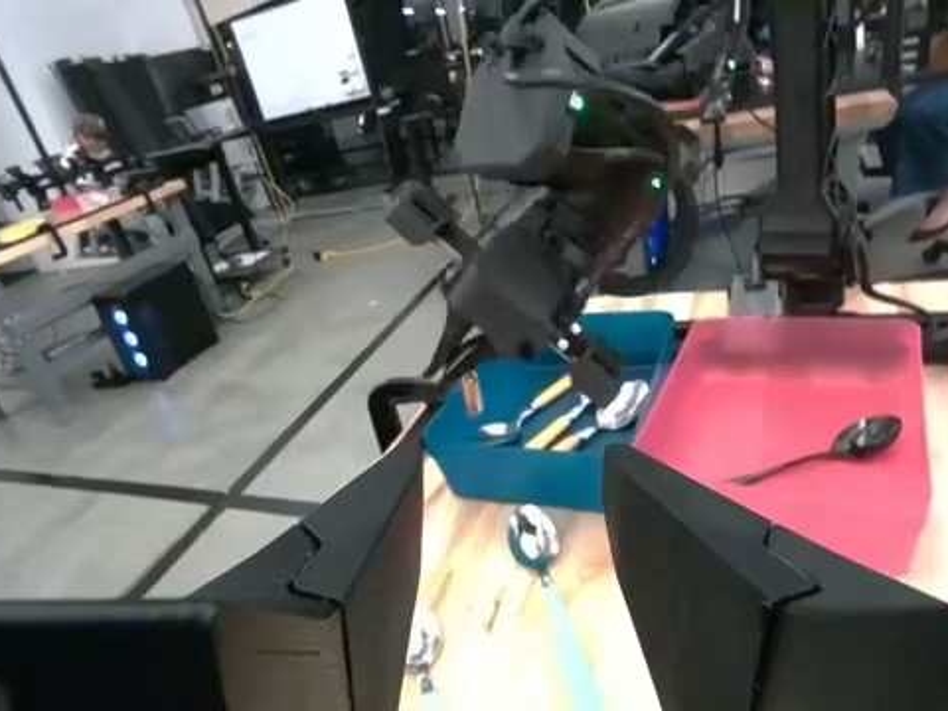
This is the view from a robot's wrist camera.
Operator: What direction, left or right, puts the gripper in line with the teal handle at [575, 664]?
Robot: Right
